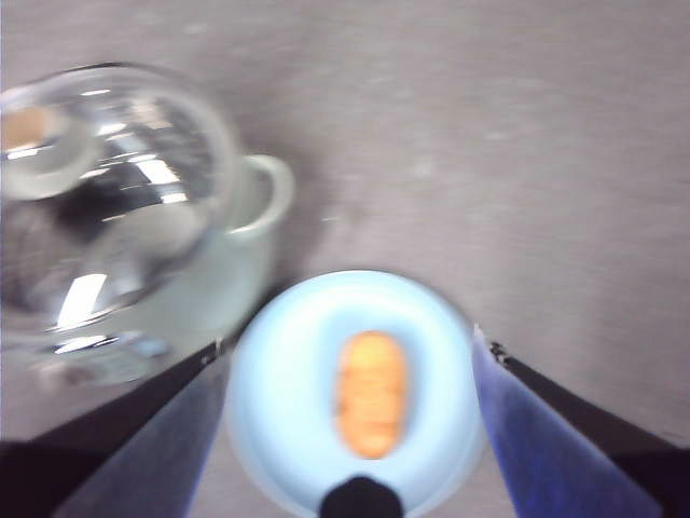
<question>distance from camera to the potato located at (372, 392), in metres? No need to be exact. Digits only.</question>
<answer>0.35</answer>
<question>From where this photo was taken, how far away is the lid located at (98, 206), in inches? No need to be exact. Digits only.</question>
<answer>18</answer>
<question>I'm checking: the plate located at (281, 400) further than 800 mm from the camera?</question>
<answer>no</answer>
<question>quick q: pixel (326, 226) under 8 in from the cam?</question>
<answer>no</answer>
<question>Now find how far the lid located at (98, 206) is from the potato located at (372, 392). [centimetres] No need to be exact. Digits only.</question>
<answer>32</answer>
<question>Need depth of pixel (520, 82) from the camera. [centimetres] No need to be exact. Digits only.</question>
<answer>55</answer>
